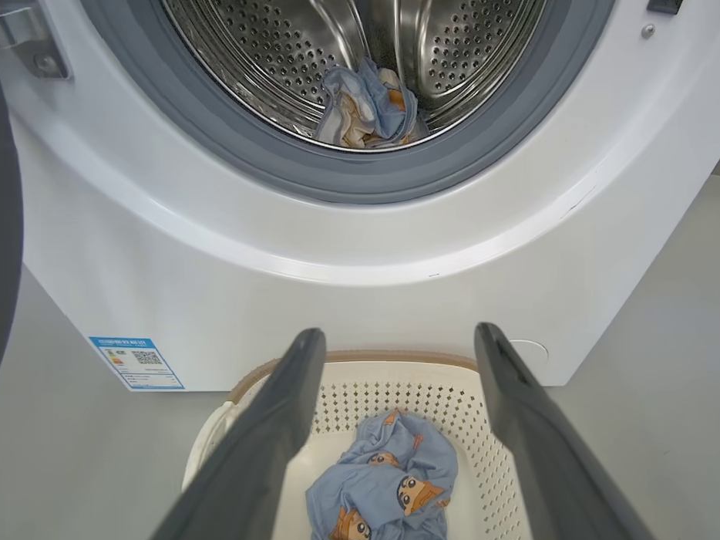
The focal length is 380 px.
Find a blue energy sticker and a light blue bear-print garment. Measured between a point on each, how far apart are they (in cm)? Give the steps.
Blue energy sticker: at (131, 353), depth ≈ 39.6 cm
Light blue bear-print garment: at (378, 498), depth ≈ 36.1 cm
Offset across the image ≈ 29.7 cm
Depth offset = 39.6 − 36.1 = 3.5 cm
Straight-line distance = √(offset across the image² + depth offset²) = √(29.7² + 3.5²) = 29.9 cm
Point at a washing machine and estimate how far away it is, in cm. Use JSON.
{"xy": [223, 232], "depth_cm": 31.8}
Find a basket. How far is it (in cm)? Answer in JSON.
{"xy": [378, 383], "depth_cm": 42.0}
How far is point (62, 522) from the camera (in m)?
0.37
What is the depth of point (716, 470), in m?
0.46
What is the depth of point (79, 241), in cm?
29.5
